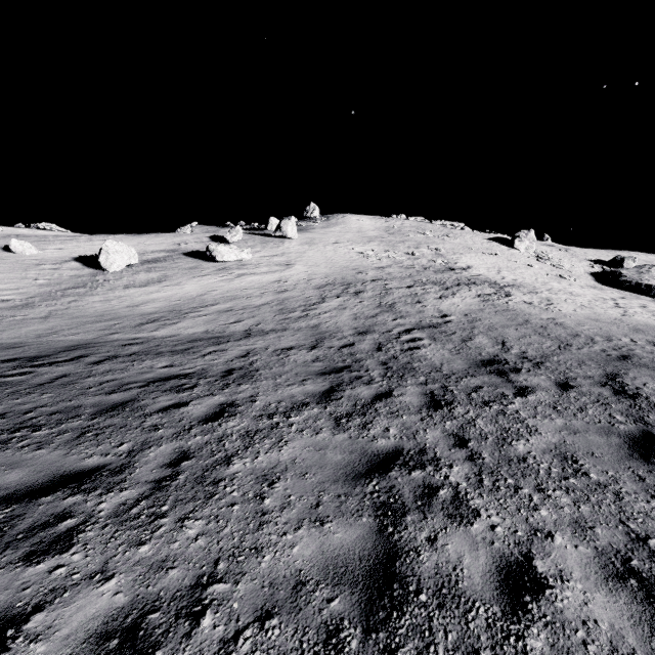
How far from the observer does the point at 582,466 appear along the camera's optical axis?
441 cm

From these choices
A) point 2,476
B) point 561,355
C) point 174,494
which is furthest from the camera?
point 561,355

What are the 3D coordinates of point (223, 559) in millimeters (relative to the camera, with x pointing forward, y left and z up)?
(2990, 948, -2117)

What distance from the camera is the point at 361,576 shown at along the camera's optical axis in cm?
282

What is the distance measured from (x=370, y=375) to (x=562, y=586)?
5523 mm

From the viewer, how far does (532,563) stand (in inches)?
116

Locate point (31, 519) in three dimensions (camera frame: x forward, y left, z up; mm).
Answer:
(3475, 3143, -2036)

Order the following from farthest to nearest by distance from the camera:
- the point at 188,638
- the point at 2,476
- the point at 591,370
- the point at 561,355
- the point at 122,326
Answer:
the point at 122,326 → the point at 561,355 → the point at 591,370 → the point at 2,476 → the point at 188,638

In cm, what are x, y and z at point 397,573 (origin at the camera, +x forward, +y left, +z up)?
(285, -61, -214)

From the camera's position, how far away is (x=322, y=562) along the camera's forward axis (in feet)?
9.70

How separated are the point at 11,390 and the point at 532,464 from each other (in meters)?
10.2

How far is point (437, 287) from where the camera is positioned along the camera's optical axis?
20625 mm

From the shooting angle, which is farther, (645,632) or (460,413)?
(460,413)

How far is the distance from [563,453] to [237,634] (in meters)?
4.67

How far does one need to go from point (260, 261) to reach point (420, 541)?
88.3 feet

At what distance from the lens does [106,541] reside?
3.19m

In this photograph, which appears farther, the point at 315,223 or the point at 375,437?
the point at 315,223

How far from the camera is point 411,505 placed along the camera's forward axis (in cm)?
369

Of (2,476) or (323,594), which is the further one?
(2,476)

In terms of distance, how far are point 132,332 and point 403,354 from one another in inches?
419

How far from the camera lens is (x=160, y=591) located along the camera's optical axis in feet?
8.83

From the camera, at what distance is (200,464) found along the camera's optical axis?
4453 millimetres

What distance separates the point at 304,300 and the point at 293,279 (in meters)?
5.41
